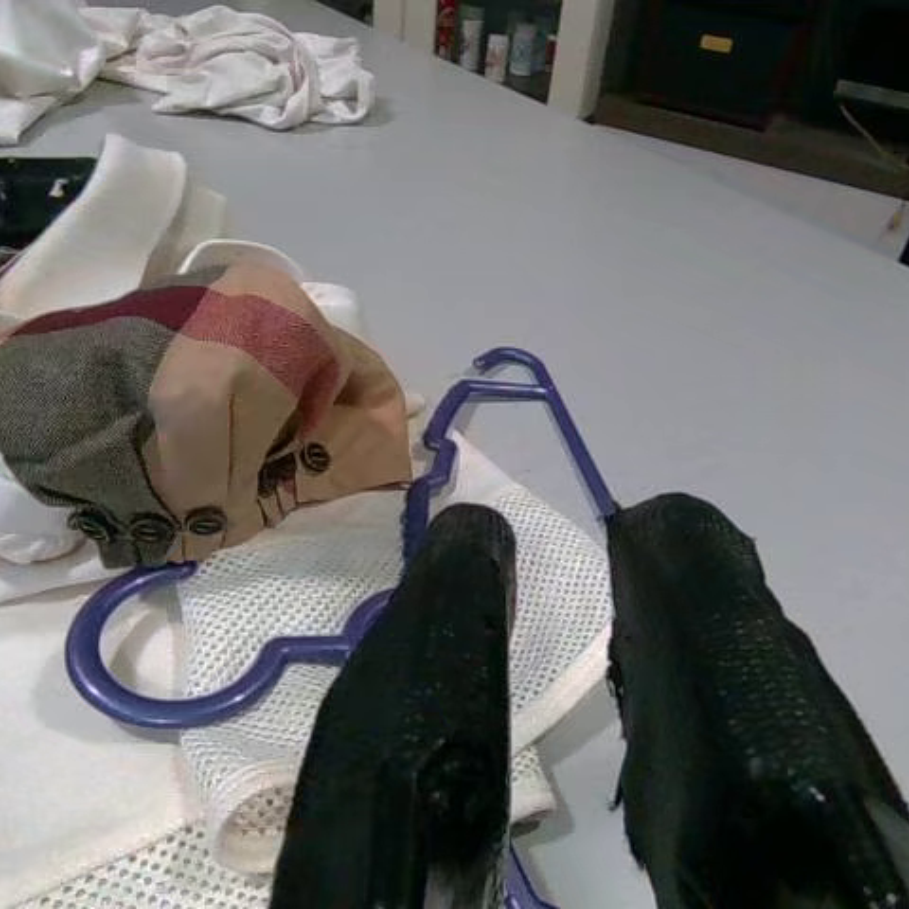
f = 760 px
- the garment at pixel (207, 406) physical width (centimeters): 7.5
- the garment at pixel (207, 406) estimated length (centimeters): 10.5
- distance from camera to the garment at pixel (207, 406) (centimeters): 19.0
